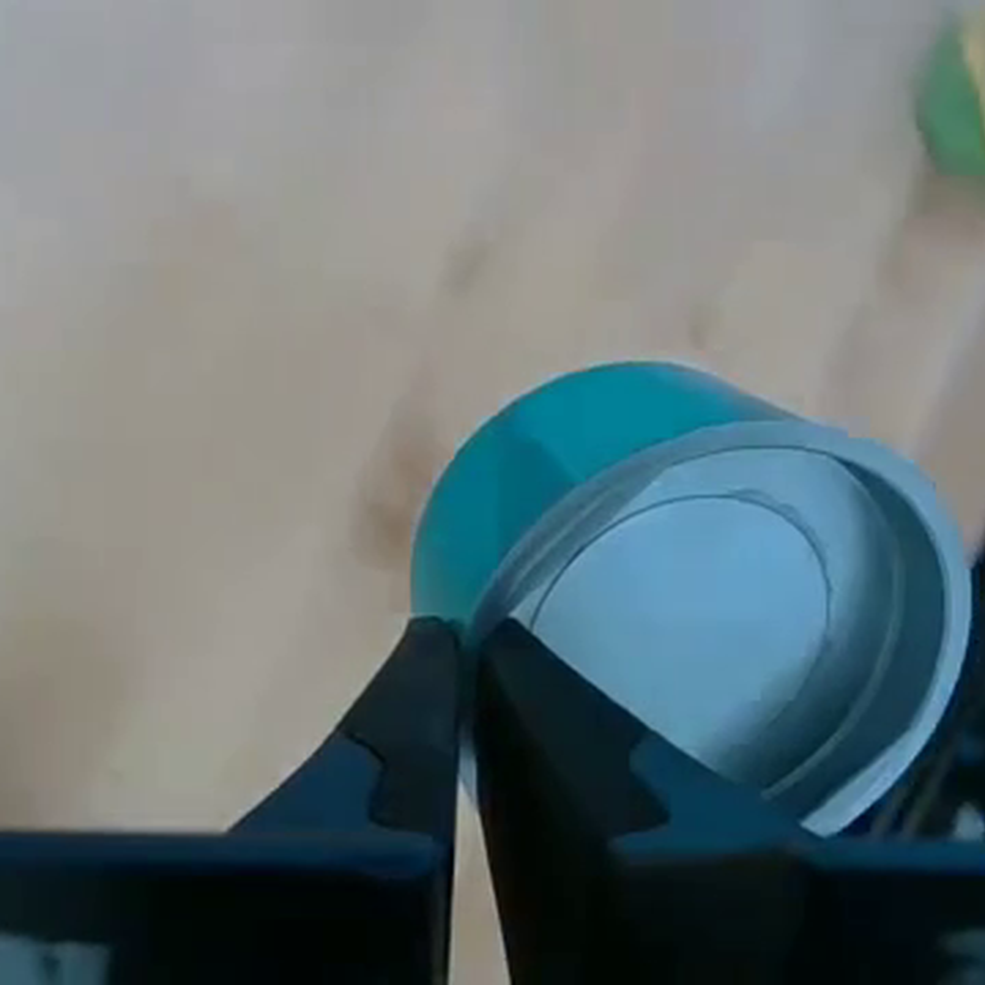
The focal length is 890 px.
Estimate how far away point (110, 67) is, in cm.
27.5
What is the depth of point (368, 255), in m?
0.294
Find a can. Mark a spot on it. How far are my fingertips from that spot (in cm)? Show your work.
Where the fingertips would meet: at (456, 657), depth ≈ 11.0 cm
Can: at (715, 545), depth ≈ 12.4 cm
Forward = object depth − fingertip depth = 12.4 − 11.0 = 1.4 cm
Right of the fingertips ≈ 3.8 cm
Down from the fingertips ≈ -1.3 cm
Total distance = √(forward² + right² + down²) = √(1.4² + 3.8² + (-1.3)²) = 4.3 cm
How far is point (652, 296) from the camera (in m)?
0.308
